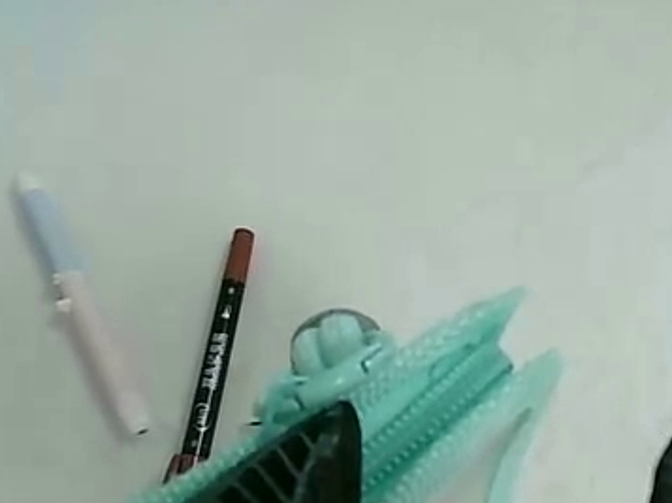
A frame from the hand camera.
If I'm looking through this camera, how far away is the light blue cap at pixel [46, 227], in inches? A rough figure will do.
13 in
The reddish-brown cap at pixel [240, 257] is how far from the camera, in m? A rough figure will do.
0.31 m
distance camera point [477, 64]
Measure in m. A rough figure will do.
0.33 m
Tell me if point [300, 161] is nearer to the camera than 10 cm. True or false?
False
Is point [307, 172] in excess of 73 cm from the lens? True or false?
False
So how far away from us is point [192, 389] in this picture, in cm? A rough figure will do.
31 cm
